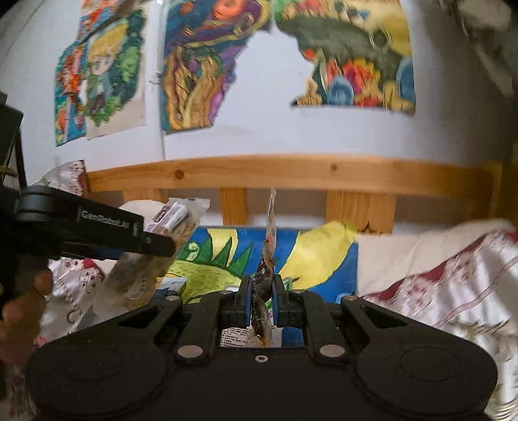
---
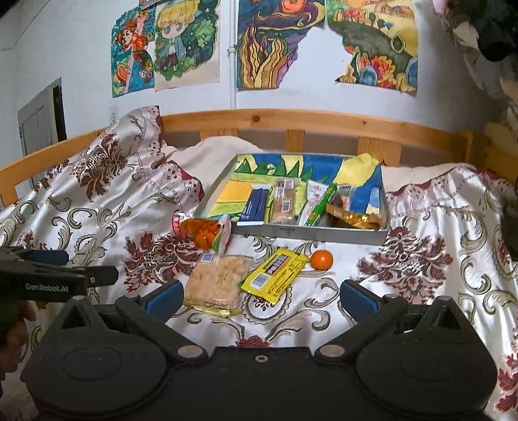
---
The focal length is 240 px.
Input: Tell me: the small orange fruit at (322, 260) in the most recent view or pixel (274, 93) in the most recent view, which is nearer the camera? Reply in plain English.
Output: The small orange fruit at (322, 260) in the most recent view, by the look of it.
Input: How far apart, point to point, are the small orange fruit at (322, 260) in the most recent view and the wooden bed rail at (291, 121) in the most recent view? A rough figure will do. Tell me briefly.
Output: I get 15 in.
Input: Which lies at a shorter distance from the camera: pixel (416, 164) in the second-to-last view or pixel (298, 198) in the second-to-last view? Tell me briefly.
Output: Pixel (416, 164) in the second-to-last view, it seems.
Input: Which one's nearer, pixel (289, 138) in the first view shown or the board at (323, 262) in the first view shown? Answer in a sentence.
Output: The nearer one is the board at (323, 262) in the first view shown.
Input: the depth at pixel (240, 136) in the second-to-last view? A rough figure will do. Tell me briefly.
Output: It's roughly 17 in from the lens.
